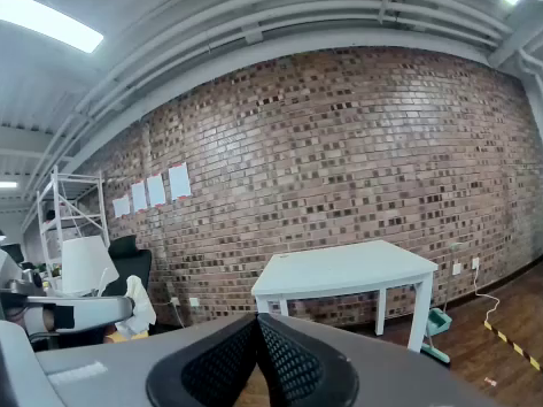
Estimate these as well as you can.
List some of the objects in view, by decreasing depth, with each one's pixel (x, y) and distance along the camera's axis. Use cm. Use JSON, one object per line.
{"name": "white paper sheet", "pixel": [122, 207], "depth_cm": 169.6}
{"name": "white paper sheet", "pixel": [138, 190], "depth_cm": 160.3}
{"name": "white paper sheet", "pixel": [156, 192], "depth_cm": 153.6}
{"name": "white paper sheet", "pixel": [178, 175], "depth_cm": 145.5}
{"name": "black office chair", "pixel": [128, 259], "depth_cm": 121.0}
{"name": "white table", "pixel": [380, 266], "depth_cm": 65.8}
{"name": "white cloth", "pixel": [144, 316], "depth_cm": 15.7}

